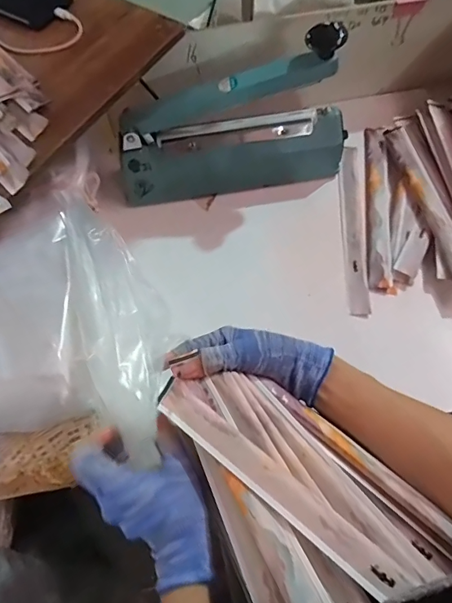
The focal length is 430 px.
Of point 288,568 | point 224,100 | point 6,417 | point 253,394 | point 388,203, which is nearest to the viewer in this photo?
point 288,568

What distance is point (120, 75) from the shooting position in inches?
20.15

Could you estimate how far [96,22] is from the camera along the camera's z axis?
1.815ft

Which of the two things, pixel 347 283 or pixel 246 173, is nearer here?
pixel 347 283

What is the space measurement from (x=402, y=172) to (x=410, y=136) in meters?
0.06

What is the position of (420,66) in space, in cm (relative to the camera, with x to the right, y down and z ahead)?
(31.1, -37.5, 68.0)

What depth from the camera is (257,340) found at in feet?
1.24

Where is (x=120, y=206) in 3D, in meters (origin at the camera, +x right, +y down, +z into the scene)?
(-0.152, -0.136, 0.611)

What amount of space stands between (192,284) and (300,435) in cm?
26.4

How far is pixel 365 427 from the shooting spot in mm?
355

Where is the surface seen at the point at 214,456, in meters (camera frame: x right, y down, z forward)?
(-0.009, 0.118, 0.325)

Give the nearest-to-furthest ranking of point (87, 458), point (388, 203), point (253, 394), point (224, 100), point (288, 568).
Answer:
point (288, 568), point (87, 458), point (253, 394), point (224, 100), point (388, 203)

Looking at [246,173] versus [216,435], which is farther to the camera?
[246,173]

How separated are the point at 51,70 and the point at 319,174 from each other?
37.4cm

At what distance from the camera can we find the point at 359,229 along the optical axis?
1.900ft

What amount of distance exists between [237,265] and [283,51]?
0.31 m

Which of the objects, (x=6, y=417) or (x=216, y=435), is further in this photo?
(x=6, y=417)

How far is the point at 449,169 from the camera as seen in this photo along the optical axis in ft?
1.87

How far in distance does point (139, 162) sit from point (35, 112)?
0.438 ft

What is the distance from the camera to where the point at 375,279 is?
54.3 cm

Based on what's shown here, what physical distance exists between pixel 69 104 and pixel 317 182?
346mm

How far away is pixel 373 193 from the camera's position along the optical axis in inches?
23.74

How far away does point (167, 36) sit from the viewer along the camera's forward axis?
53.9 cm
